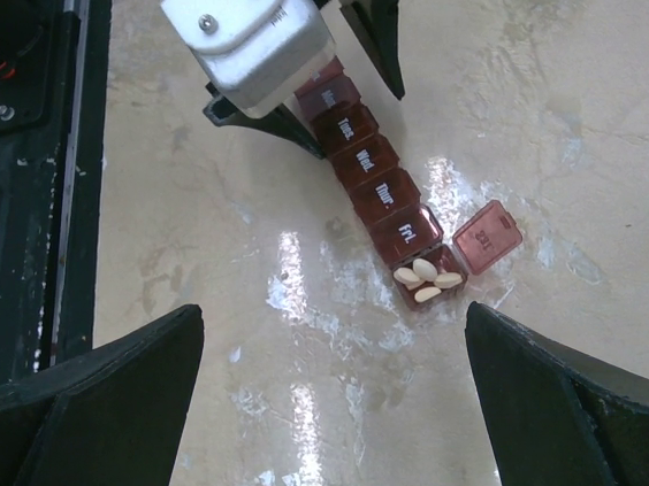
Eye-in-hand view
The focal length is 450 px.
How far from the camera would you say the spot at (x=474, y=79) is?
32.1 centimetres.

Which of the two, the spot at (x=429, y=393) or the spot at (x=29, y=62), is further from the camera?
The spot at (x=29, y=62).

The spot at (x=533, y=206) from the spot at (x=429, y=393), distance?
13.3 centimetres.

